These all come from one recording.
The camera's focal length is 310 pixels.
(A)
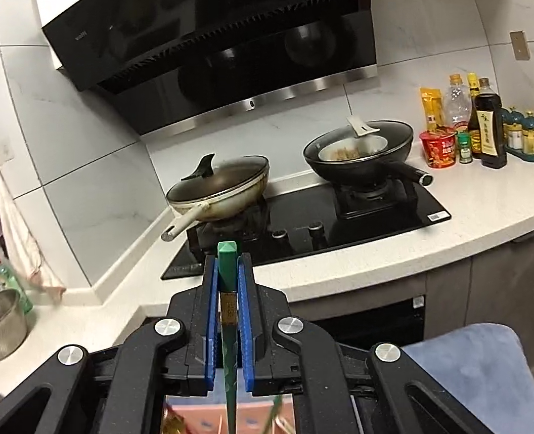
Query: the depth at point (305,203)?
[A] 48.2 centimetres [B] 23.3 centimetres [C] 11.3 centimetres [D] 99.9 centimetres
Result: D
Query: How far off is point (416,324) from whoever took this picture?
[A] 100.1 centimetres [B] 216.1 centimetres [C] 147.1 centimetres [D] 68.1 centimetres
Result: D
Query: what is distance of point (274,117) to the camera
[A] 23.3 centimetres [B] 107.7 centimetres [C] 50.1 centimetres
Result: B
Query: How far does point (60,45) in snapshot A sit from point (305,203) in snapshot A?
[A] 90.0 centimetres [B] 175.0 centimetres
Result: A
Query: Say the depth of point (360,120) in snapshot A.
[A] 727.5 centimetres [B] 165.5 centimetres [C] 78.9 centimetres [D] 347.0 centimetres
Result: C
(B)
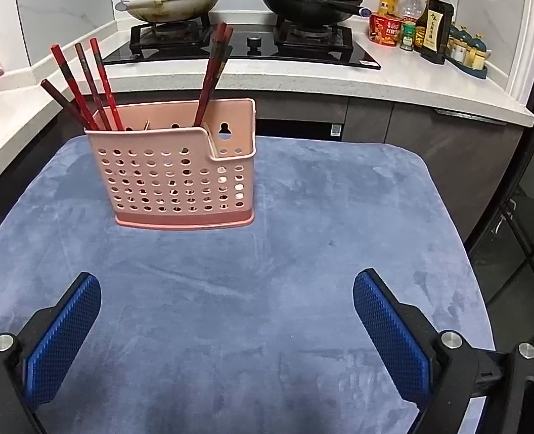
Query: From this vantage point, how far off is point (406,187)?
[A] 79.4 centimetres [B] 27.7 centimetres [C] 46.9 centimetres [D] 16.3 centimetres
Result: C
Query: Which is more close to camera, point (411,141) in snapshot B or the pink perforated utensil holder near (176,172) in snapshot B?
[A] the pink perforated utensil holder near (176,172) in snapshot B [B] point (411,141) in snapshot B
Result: A
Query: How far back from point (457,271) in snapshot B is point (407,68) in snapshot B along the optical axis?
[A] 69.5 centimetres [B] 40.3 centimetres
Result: B
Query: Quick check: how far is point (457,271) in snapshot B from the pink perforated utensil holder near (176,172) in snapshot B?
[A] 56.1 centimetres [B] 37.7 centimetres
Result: B
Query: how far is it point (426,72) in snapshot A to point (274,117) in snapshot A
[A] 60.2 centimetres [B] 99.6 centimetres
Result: A
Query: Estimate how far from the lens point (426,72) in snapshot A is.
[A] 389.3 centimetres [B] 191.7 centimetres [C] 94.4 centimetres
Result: C
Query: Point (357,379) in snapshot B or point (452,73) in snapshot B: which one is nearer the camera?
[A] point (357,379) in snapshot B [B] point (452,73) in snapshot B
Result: A
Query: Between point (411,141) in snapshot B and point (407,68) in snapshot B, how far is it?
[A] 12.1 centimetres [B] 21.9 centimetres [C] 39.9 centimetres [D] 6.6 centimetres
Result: B
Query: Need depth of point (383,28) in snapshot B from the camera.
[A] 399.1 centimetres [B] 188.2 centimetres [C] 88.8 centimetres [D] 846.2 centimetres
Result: C
